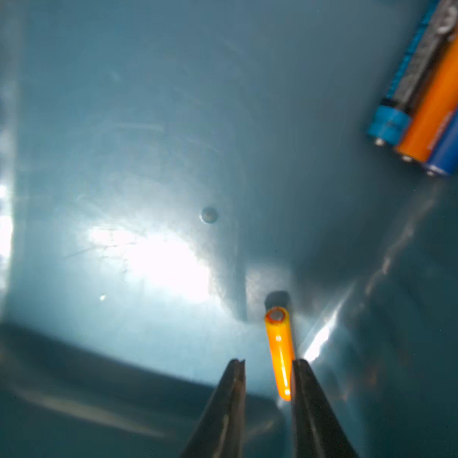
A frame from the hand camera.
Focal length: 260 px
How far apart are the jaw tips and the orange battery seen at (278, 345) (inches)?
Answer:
0.6 in
